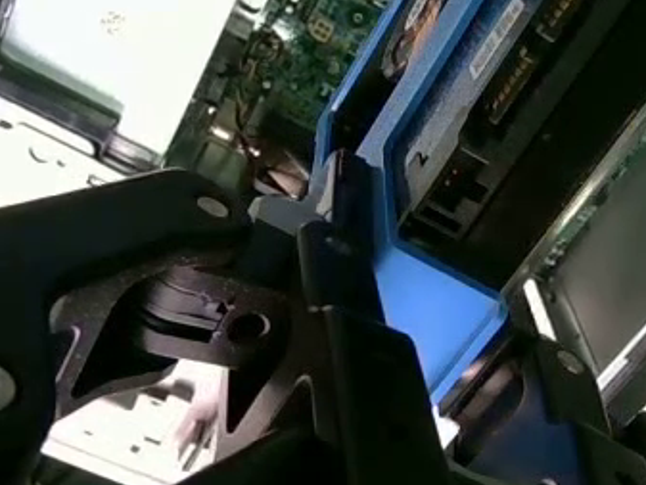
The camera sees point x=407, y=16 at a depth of 21.0 cm.
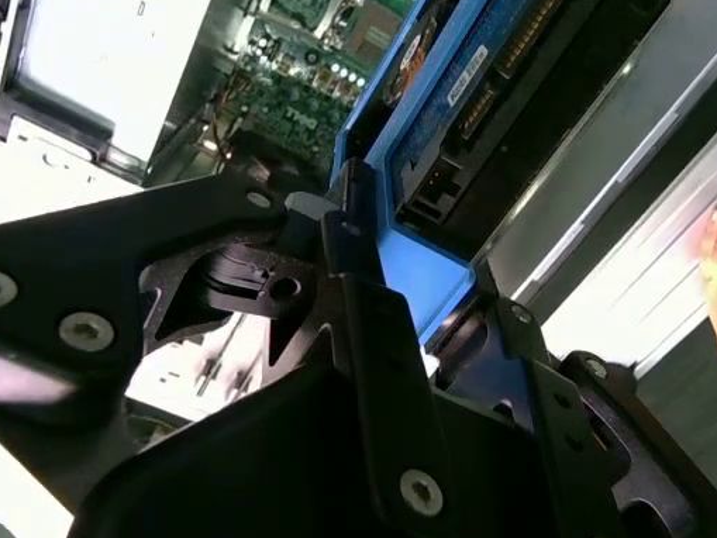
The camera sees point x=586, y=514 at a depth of 7.6 cm.
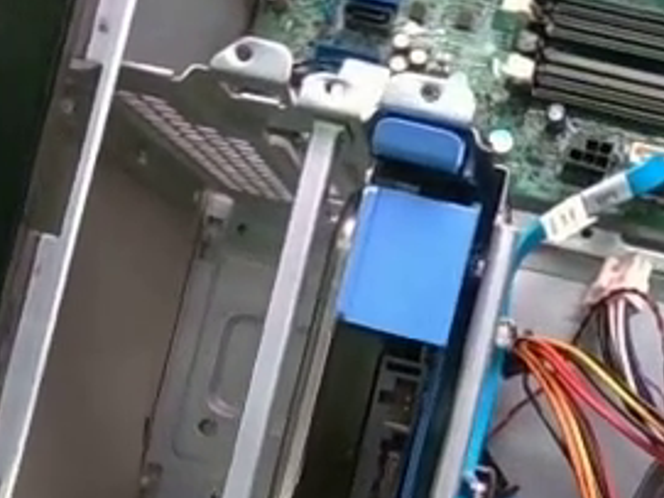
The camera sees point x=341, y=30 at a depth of 33.9 cm.
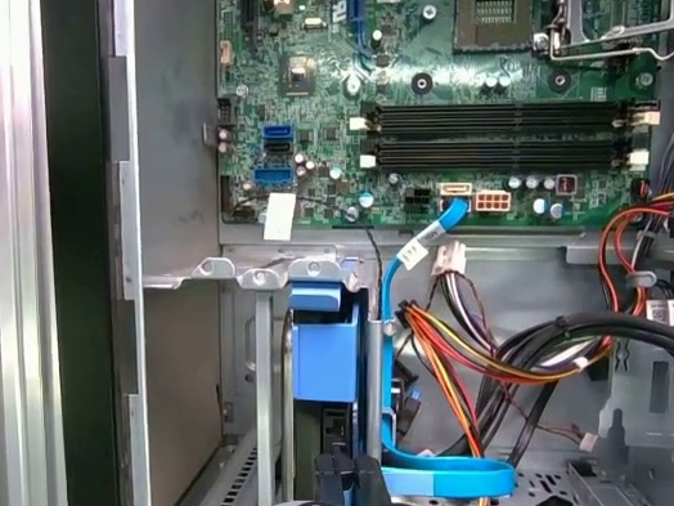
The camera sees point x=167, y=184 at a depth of 24.9 cm.
